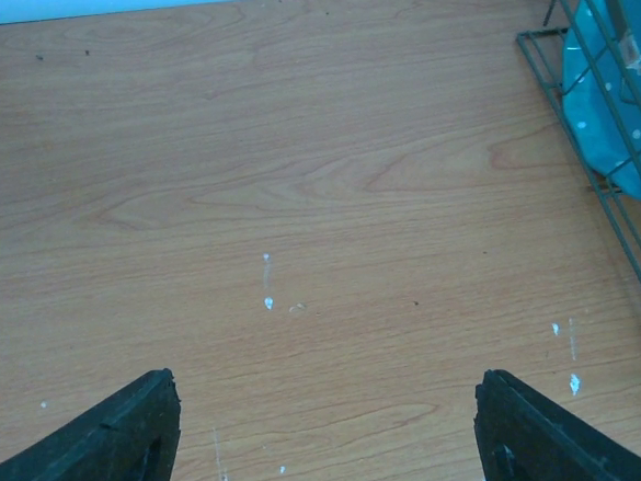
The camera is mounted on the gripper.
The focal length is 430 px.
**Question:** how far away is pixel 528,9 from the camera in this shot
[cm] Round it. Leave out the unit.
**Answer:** 41

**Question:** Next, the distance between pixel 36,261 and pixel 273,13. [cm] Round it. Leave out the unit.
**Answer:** 29

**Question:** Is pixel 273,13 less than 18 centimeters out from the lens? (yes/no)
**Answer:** No

